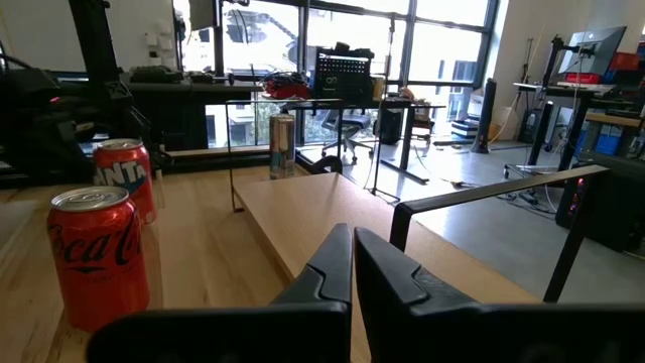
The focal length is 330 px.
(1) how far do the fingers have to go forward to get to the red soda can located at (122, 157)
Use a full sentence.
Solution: The along-axis distance from the fingertips to the red soda can located at (122, 157) works out to 31.6 cm.
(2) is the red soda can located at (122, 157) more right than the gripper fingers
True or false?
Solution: false
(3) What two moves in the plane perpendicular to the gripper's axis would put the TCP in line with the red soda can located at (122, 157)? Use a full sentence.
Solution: To line the gripper up with the red soda can located at (122, 157) in its own frame, it should move 28.3 cm to the left and 6.3 cm down.
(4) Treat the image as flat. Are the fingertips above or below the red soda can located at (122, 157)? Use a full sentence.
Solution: The fingertips appear below the red soda can located at (122, 157) in the image.
